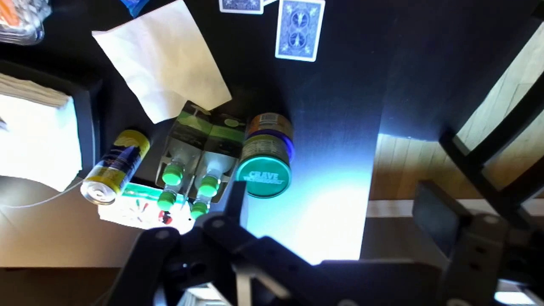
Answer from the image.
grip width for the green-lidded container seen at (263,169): 7.4 cm.
